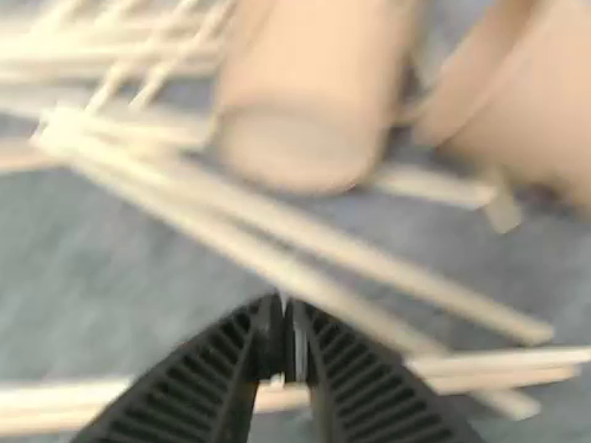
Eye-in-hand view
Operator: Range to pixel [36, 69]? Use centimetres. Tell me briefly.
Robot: Depth: 21.0 centimeters.
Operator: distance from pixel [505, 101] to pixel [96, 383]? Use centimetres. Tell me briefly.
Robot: The distance is about 15.1 centimeters.
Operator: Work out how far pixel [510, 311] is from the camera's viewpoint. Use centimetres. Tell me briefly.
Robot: Somewhere near 19.7 centimeters.
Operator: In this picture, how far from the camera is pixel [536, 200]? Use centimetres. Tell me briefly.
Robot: Looks like 21.6 centimeters.
